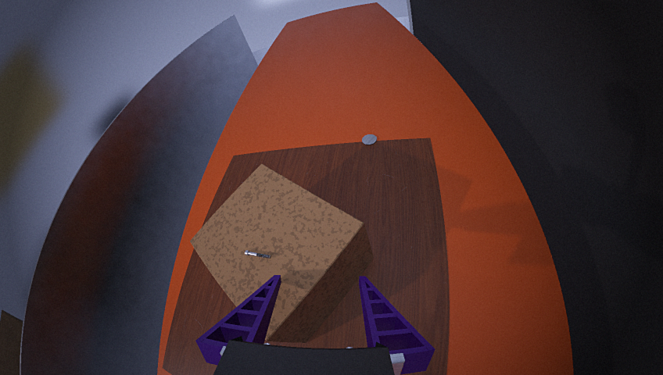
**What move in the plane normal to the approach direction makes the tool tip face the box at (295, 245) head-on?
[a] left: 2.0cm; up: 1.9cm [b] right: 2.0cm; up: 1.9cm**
[a]

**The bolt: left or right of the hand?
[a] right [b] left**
[b]

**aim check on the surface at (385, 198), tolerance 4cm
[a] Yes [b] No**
[b]

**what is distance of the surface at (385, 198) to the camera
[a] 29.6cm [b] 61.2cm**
[a]

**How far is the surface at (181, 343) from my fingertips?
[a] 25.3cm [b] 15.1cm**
[a]

